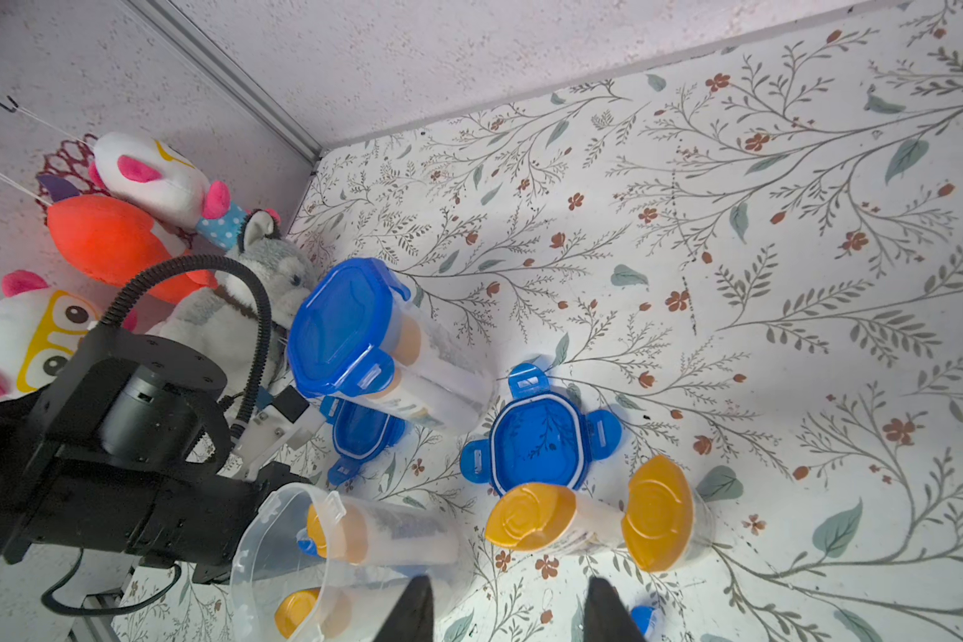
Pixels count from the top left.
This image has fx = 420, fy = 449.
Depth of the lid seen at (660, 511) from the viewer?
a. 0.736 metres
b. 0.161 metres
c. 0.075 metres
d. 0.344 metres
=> b
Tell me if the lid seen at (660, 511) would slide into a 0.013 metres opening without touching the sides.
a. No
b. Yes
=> a
